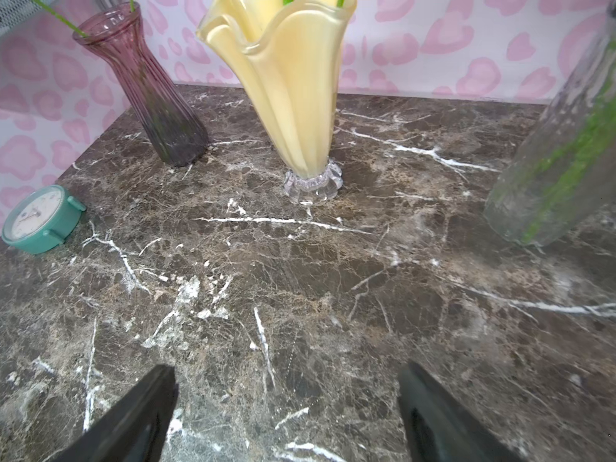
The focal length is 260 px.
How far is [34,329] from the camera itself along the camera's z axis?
1.138 ft

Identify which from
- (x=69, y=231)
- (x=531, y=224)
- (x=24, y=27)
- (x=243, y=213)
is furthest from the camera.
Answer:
(x=24, y=27)

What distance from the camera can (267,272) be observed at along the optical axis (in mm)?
343

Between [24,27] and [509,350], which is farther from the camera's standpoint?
[24,27]

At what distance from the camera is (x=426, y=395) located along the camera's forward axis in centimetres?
8.1

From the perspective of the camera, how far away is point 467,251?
0.32m

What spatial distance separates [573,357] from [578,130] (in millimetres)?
187

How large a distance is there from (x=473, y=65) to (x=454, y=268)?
33.7cm

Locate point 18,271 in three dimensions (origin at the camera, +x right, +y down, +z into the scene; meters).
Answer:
(-0.518, 0.067, 0.409)

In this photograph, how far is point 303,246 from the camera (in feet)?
1.16

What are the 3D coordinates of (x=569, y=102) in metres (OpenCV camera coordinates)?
(0.196, -0.091, 0.217)

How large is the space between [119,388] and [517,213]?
1.595 ft

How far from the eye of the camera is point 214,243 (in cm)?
37.9

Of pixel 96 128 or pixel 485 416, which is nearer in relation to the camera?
pixel 485 416

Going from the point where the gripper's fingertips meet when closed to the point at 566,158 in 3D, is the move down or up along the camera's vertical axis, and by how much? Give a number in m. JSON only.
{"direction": "up", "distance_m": 0.106}

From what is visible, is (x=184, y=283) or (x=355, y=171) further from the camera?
(x=355, y=171)

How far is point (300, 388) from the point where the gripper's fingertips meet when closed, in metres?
0.20

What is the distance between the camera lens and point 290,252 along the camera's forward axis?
353mm

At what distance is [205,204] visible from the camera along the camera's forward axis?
42.4 cm

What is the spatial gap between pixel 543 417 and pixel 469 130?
0.34 meters

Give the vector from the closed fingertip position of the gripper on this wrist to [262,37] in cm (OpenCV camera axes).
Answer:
(-2.5, -18.4, 9.4)

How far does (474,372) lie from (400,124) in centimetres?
34.3

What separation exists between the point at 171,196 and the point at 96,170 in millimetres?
239

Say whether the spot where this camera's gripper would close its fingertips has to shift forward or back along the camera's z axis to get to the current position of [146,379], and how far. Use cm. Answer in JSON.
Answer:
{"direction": "back", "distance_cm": 1.7}

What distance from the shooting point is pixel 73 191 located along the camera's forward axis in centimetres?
49.8

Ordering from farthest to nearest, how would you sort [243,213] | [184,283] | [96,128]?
1. [96,128]
2. [243,213]
3. [184,283]

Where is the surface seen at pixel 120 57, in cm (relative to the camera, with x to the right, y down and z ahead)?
(-26.2, -22.6, 33.6)
